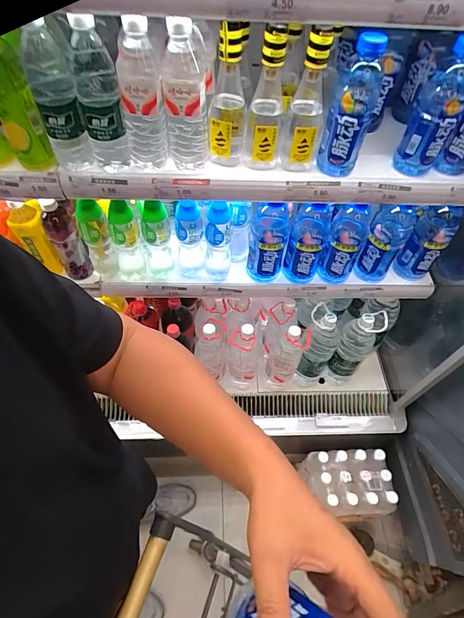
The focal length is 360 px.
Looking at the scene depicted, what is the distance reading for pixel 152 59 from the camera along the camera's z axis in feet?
1.697

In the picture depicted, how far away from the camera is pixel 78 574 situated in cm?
34.8

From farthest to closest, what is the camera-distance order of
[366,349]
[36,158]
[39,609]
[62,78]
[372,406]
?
[372,406] → [366,349] → [36,158] → [62,78] → [39,609]

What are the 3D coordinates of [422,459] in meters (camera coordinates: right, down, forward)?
(0.572, 0.452, 1.073)

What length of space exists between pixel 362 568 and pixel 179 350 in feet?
0.844

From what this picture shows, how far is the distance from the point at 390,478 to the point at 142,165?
1.120 meters

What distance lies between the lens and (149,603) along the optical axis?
3.829 ft

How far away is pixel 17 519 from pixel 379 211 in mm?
823

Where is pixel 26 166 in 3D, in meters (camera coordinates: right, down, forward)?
(-0.360, -0.250, 0.626)

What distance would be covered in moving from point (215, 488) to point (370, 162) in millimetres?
1307

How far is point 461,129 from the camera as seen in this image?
0.617 m

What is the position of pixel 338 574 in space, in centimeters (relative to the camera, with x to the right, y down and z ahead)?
(7.0, 17.5, 23.5)

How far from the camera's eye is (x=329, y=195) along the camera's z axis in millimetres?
664

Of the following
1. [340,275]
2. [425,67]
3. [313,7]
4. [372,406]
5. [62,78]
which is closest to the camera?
[313,7]

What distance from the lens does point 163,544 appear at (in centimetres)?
49.7

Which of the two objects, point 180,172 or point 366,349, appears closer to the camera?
point 180,172

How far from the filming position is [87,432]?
1.231 ft

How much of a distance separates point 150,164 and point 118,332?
0.379 metres

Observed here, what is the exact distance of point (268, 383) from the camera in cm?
115.5

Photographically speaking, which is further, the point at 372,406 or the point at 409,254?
the point at 372,406

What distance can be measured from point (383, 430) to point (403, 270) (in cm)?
52.7

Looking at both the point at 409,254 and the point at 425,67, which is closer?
the point at 425,67

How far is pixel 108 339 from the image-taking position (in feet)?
1.257
